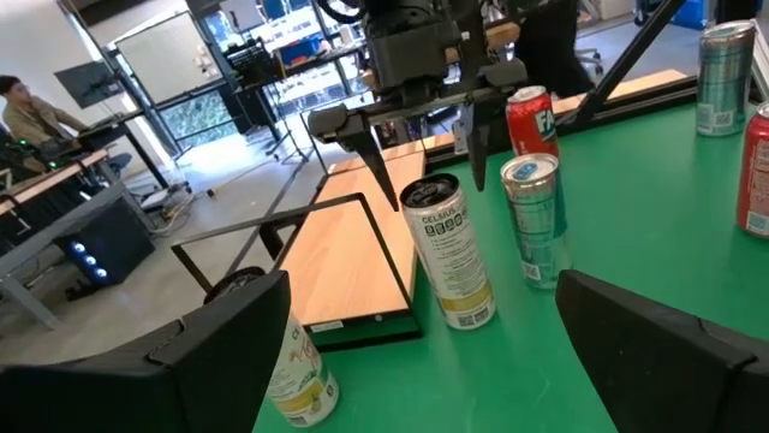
From the wrist camera view, how far is the silver can at (x=530, y=172) from the fingertips?
A) 746 millimetres
B) 175 millimetres
C) 284 millimetres
D) 460 millimetres

C

